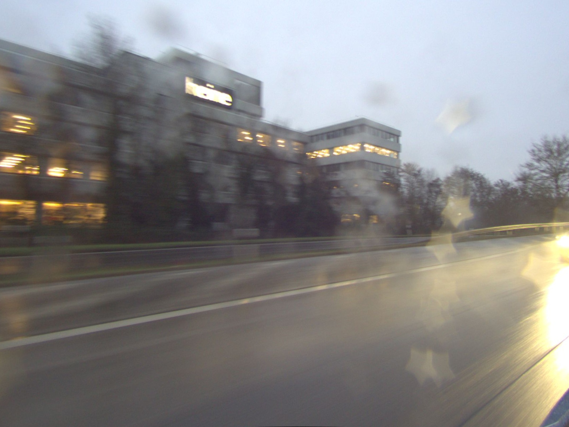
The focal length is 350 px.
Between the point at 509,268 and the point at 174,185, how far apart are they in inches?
875

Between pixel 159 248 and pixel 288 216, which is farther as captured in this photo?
pixel 288 216

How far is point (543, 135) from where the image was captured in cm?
3556

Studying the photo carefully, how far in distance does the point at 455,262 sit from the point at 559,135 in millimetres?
37831

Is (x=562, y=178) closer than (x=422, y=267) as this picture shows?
No

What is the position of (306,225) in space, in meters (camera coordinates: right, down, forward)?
(2.24, 1.12, 34.98)

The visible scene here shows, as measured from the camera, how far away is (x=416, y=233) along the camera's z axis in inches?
1627

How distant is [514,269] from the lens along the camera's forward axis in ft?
29.6

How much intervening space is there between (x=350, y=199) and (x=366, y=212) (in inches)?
364

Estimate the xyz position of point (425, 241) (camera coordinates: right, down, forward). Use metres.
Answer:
(6.76, 1.28, 16.56)

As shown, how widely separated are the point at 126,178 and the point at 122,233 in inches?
430

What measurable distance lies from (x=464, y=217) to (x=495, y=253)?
5023cm

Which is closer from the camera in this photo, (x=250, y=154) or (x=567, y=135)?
(x=250, y=154)

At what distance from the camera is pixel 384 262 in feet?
33.7

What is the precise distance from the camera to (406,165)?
54.3 metres

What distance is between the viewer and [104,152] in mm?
24427

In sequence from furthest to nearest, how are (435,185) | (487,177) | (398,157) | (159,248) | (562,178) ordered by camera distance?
(398,157), (487,177), (435,185), (562,178), (159,248)

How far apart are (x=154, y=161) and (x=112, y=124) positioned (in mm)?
3492

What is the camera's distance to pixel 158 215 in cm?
2622

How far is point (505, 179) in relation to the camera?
66.3 m

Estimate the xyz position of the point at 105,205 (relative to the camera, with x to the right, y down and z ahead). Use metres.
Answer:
(-11.05, -0.46, 22.41)

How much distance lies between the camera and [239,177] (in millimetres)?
31716

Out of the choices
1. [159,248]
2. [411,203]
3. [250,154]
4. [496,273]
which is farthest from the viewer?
[411,203]
